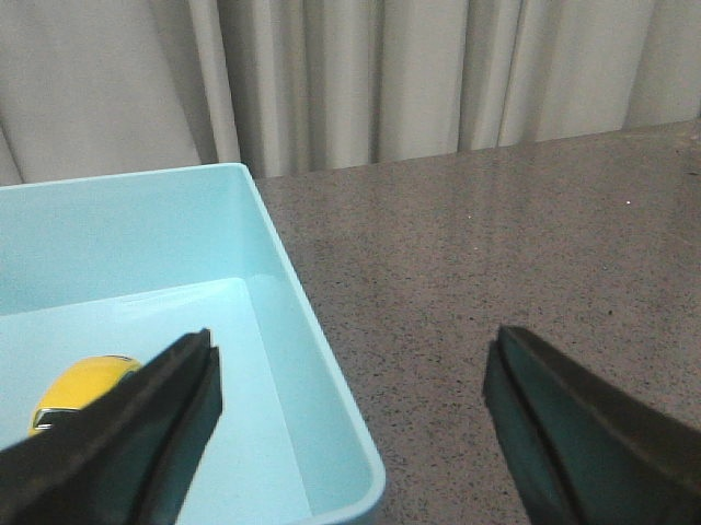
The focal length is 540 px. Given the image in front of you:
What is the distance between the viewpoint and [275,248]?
0.295 meters

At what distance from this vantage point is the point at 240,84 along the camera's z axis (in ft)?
2.131

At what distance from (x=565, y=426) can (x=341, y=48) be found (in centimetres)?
62.7

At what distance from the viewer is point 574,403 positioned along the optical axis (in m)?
0.079

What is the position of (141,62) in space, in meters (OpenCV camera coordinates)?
(-0.216, -0.181, 0.559)

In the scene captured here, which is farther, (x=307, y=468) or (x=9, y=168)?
(x=9, y=168)

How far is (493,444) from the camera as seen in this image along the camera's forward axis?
0.301 metres

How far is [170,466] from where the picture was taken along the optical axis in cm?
8.8

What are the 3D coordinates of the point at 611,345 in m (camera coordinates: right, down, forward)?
(0.181, 0.074, 0.377)

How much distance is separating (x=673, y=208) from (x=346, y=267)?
36.8cm

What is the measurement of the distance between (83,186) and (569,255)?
1.332 ft

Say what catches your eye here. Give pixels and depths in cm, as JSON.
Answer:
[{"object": "blue box", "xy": [324, 377], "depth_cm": 21.3}, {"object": "grey speckled table", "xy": [516, 240], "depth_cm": 51.9}]

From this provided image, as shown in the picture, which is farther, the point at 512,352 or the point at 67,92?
the point at 67,92

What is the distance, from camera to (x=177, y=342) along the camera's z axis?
0.101 metres

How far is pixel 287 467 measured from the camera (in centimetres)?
28.5

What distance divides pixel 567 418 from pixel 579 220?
0.519 meters

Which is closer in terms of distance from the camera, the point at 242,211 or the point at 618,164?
the point at 242,211

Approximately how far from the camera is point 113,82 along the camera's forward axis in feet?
1.835
